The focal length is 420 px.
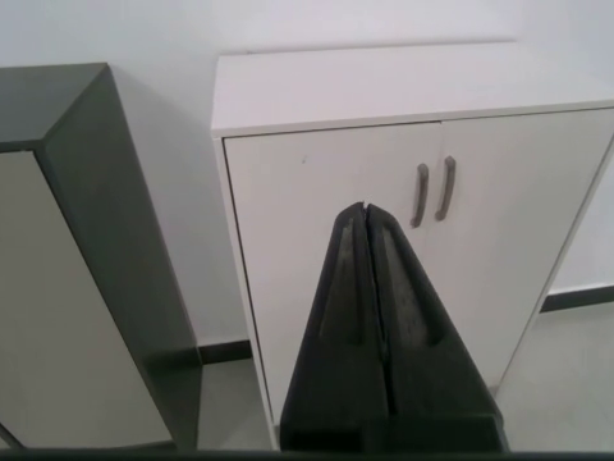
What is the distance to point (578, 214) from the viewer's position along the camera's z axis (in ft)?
1.89

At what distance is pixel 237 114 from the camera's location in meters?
0.47

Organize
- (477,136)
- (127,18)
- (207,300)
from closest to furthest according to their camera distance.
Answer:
(477,136) < (127,18) < (207,300)

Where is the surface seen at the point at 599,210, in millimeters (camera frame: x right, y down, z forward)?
(683, -47, 957)

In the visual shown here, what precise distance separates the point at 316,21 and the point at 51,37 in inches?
14.67

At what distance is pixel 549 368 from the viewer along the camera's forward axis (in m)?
1.02

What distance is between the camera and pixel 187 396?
35.31 inches

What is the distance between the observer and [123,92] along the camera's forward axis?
66.9 centimetres

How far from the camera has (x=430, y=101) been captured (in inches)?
18.83

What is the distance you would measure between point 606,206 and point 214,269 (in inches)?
35.70

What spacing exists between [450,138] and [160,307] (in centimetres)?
57.5

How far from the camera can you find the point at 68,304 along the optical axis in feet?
1.82

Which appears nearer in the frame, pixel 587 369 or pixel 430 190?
pixel 430 190

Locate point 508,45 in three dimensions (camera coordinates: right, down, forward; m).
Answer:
(0.322, -0.296, 0.666)

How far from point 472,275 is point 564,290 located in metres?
0.71

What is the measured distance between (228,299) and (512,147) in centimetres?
68.2

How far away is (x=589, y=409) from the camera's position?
37.29 inches

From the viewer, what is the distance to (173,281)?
0.87 metres

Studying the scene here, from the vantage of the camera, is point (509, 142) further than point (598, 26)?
No

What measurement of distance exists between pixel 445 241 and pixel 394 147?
17.4cm

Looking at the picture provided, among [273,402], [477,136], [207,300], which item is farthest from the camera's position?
[207,300]

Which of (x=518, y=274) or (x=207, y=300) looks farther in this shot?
(x=207, y=300)

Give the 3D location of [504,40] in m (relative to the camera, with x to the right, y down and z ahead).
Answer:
(0.330, -0.318, 0.696)
